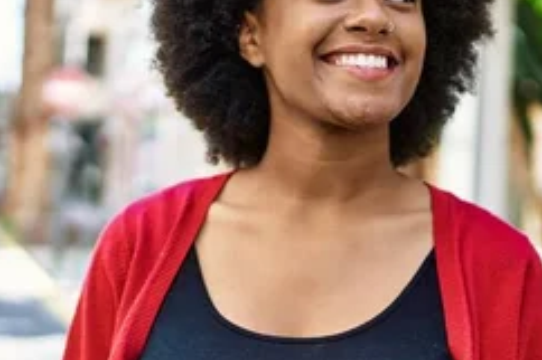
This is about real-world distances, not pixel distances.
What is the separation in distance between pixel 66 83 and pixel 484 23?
901 inches

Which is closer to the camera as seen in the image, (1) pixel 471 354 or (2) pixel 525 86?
(1) pixel 471 354

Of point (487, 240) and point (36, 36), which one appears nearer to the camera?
point (487, 240)

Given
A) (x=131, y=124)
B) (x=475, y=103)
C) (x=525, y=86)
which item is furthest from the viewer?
(x=131, y=124)

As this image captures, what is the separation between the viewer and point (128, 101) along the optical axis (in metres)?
33.7

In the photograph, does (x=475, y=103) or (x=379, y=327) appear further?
(x=475, y=103)

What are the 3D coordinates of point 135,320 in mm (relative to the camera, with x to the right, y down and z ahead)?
(-169, 176, 1889)

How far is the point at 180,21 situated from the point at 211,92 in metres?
0.11

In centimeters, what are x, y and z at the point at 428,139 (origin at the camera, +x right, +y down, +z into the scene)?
(24, -6, 228)

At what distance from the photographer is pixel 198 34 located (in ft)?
7.18

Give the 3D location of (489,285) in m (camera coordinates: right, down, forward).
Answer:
(0.27, 0.13, 1.85)

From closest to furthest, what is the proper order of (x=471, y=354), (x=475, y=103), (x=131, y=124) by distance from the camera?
(x=471, y=354)
(x=475, y=103)
(x=131, y=124)

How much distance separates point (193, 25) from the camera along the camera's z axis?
2.16m

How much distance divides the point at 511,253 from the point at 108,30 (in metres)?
44.9

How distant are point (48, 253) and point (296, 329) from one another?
76.8 ft

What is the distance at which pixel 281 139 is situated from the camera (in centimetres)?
201

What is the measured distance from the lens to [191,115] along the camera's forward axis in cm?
225

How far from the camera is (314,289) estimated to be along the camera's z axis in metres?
1.88

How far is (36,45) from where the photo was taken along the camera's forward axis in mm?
28491

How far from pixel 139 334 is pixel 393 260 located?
329mm

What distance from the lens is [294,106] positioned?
1.95 meters

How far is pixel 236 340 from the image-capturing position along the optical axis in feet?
6.02

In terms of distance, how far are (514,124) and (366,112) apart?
5.32 m
